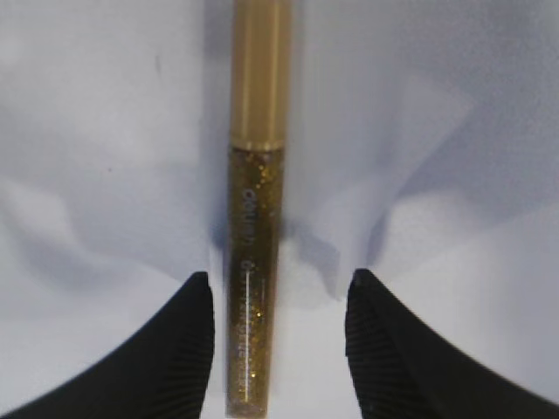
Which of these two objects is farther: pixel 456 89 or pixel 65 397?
pixel 456 89

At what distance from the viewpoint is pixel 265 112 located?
0.327 feet

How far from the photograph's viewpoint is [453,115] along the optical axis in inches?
4.18

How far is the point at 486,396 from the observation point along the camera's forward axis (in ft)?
0.209

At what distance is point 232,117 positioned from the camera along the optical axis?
10.3 centimetres

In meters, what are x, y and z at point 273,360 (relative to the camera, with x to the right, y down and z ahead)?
(-0.003, 0.057, 0.147)

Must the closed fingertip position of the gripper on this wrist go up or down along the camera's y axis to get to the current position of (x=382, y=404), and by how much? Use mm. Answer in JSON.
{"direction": "down", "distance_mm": 17}

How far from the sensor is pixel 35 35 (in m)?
0.105

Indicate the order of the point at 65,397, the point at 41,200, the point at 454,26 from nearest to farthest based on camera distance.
the point at 65,397
the point at 454,26
the point at 41,200

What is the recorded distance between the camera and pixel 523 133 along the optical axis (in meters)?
0.107

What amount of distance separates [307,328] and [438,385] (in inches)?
2.97

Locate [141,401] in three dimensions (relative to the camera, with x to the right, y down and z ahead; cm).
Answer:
(-2.0, 3.1, 6.3)

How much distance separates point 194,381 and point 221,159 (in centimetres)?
5.5

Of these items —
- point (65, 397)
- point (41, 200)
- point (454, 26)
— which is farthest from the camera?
point (41, 200)

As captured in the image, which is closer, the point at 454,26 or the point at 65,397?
the point at 65,397

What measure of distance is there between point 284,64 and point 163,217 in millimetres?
57

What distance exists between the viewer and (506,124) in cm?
10.6

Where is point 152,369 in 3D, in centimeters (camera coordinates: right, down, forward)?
(-2.2, 3.0, 7.3)

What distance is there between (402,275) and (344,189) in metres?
0.033

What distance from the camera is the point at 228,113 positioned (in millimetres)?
110

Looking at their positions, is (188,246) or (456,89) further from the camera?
(188,246)

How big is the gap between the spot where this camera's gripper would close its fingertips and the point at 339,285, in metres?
0.022

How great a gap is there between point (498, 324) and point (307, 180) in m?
0.076

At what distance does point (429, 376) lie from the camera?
7.0 cm

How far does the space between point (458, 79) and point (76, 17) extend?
0.092 meters

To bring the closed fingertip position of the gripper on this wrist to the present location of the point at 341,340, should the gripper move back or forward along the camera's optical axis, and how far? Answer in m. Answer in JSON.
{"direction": "forward", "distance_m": 0.020}

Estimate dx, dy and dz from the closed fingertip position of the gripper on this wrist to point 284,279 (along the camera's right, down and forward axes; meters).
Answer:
(0.002, 0.001, 0.011)
